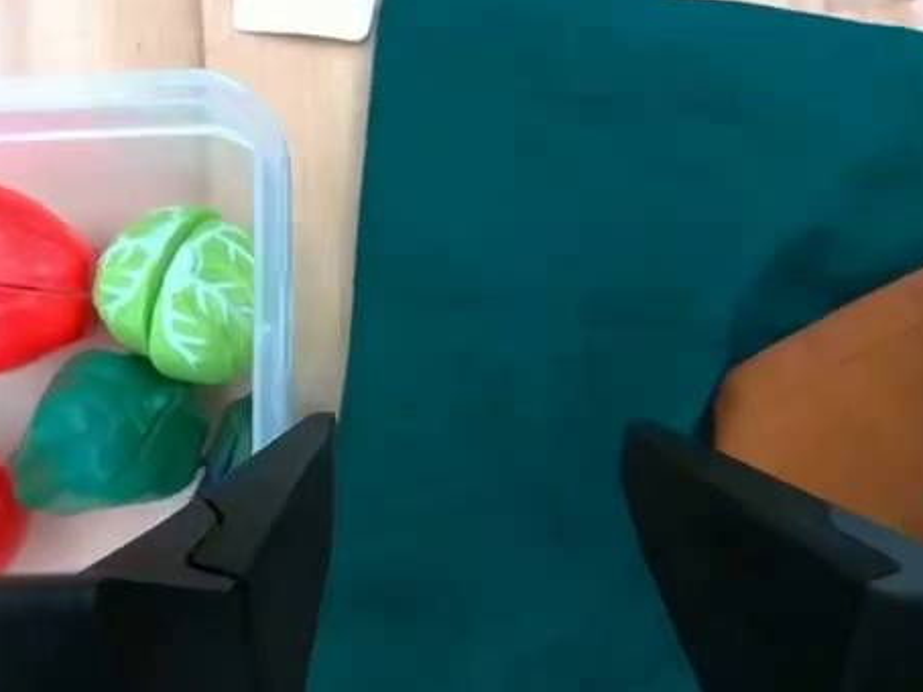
Prompt: which way from the teal cloth @ x=582, y=226 are the jaws in the image, right or left?
Response: left

Prompt: If the gripper were moved 5 cm forward, would its fingertips pass beyond the teal cloth @ x=582, y=226? Return a boolean.
Response: false

